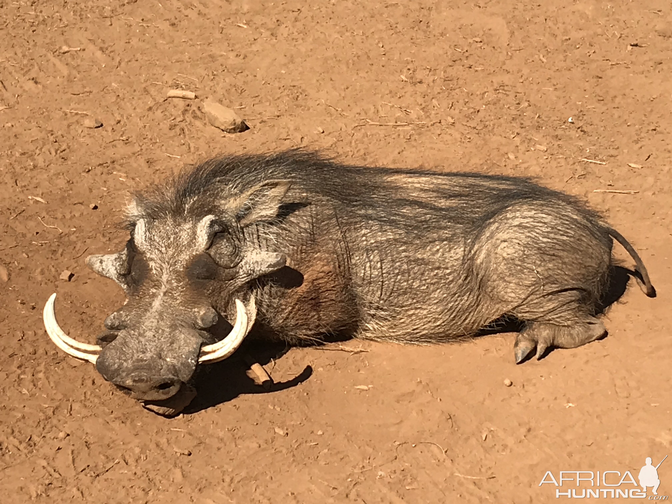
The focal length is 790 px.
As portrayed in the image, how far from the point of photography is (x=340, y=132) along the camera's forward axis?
6.71 m

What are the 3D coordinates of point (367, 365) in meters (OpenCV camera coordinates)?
(0.19, 0.66, 4.62)

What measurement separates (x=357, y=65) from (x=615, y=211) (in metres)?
2.87

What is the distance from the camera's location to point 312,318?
454 cm

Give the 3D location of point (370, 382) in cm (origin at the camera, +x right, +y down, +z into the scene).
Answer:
(20, 74, 448)

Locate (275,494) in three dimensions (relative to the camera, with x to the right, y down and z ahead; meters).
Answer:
(-0.29, 1.15, 3.75)

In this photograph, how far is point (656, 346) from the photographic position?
15.4ft

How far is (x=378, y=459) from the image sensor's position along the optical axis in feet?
13.0

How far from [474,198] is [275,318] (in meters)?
1.47

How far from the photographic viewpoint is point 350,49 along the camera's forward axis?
25.3 ft

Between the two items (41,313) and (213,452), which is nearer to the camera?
(213,452)

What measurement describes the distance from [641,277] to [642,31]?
406 centimetres

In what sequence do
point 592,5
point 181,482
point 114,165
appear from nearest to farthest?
point 181,482
point 114,165
point 592,5

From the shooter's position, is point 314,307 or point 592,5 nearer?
point 314,307

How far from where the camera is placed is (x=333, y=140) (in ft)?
21.6

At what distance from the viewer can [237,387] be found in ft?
14.4

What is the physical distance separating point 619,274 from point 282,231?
2.48 meters

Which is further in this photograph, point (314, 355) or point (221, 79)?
point (221, 79)

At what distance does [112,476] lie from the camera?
3812 millimetres

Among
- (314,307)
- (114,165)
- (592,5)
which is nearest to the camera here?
(314,307)

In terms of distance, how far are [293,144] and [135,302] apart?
2.82 metres

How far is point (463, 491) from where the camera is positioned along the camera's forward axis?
12.5 ft

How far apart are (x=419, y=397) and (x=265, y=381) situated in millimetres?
857
